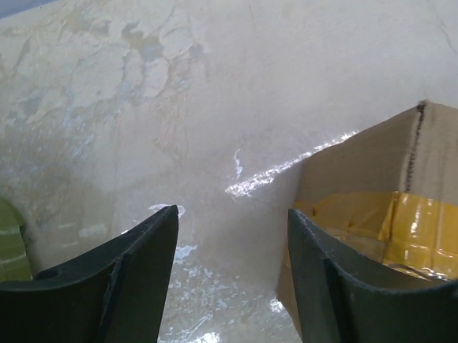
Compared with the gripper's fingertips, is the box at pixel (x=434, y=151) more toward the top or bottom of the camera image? The box at pixel (x=434, y=151) is closer to the top edge than the gripper's fingertips.
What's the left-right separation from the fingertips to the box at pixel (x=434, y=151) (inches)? Probably 3.6 inches to the right.
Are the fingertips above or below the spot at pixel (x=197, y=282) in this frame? In the frame, the fingertips are above the spot at pixel (x=197, y=282).
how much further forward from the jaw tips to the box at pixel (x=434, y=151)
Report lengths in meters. Roughly 0.013 meters ahead of the tips.
